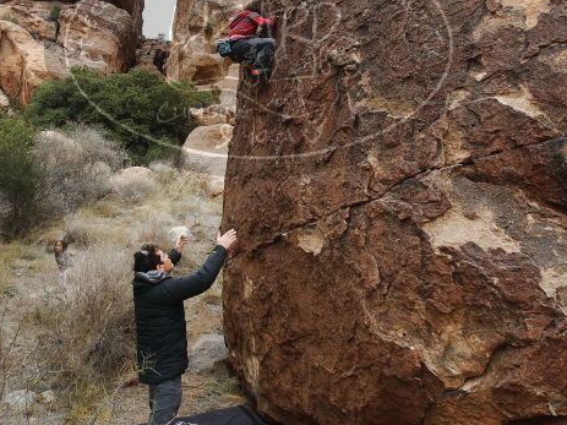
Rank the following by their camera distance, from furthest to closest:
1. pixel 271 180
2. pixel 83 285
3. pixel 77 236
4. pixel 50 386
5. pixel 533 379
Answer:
pixel 77 236, pixel 83 285, pixel 50 386, pixel 271 180, pixel 533 379

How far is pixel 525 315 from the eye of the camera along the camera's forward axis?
236 cm

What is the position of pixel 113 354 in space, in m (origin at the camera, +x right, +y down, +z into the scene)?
(-1.35, 1.12, 4.78)

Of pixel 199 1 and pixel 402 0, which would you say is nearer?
pixel 402 0

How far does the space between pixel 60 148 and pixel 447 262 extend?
1003 cm

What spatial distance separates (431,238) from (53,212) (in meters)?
7.79

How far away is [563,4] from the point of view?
2.54 meters

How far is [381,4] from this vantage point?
3080 millimetres

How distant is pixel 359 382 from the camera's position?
2.87 metres

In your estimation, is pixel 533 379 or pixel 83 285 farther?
pixel 83 285

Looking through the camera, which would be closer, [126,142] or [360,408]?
[360,408]

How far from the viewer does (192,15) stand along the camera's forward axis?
19058mm

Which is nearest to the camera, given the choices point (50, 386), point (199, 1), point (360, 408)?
point (360, 408)

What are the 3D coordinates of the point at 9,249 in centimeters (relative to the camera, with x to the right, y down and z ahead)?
(-353, 47, 762)

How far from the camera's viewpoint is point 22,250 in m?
7.67

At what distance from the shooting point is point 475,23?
2.73 metres

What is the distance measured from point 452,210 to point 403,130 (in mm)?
465

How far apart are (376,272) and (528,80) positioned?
3.45 ft

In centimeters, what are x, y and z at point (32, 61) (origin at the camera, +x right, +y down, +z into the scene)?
(-791, -474, 1836)

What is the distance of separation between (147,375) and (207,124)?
12693 mm

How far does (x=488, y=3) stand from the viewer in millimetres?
2723

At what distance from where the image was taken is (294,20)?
11.9ft

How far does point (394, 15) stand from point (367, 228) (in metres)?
1.09
